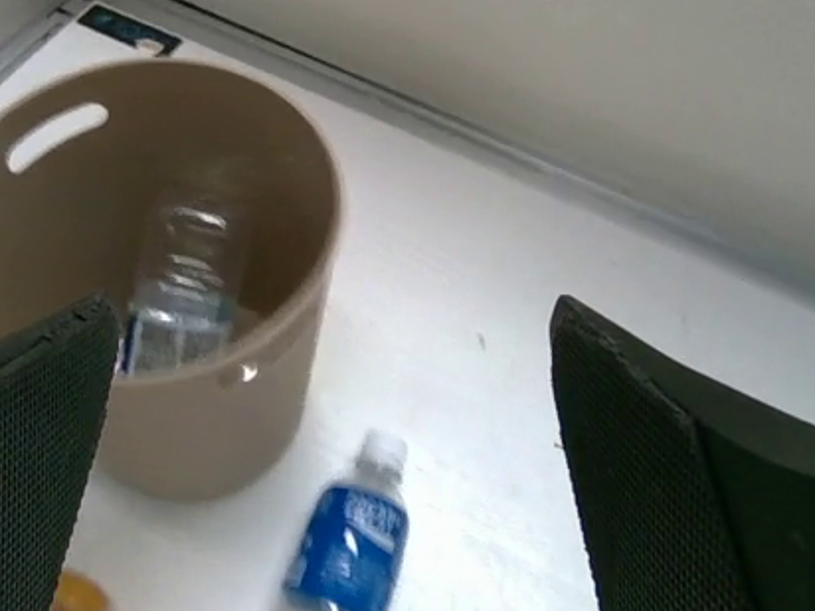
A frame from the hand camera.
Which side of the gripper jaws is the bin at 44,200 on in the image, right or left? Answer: left
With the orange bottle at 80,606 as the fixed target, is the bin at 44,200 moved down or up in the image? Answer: down
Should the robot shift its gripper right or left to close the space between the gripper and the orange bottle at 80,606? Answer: left
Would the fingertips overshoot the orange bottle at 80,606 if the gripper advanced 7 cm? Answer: Yes.
